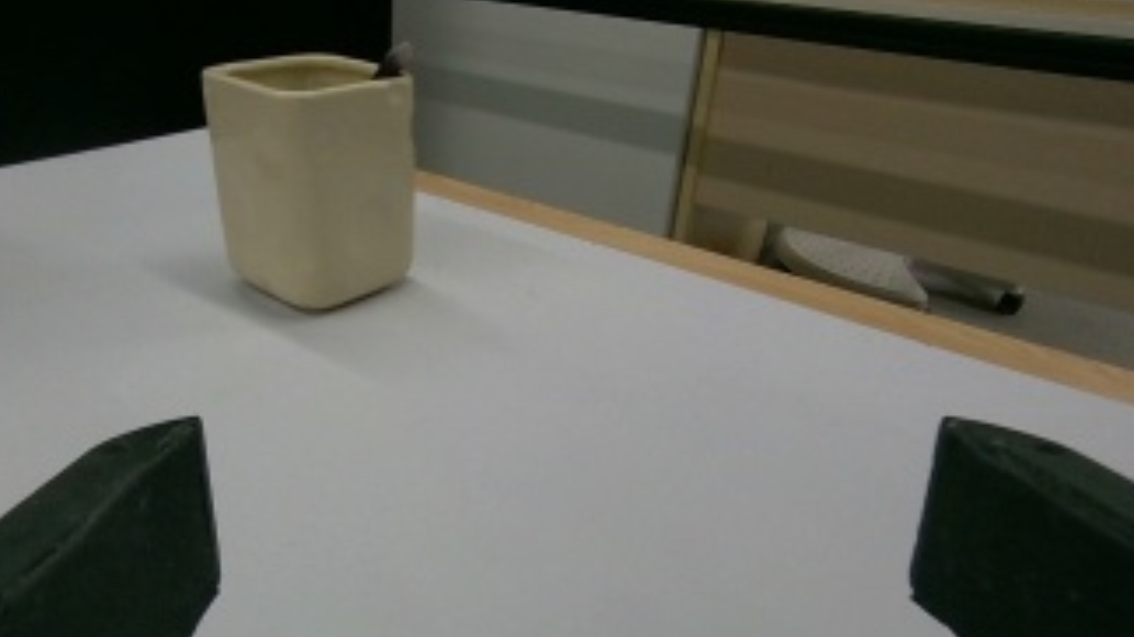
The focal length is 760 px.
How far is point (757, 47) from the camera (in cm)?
135.9
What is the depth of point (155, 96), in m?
1.081
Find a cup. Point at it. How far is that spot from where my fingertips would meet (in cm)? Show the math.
Where the fingertips would meet: at (555, 442), depth: about 11.2 cm
Cup: at (313, 176), depth: about 34.4 cm
Forward = object depth - fingertip depth = 34.4 - 11.2 = 23.2 cm
Right of the fingertips: about -9.1 cm
Down from the fingertips: about -10.7 cm
Distance = sqrt(forward^2 + right^2 + down^2) = sqrt(23.2^2 + (-9.1)^2 + (-10.7)^2) = 27.1 cm
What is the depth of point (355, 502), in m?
0.265
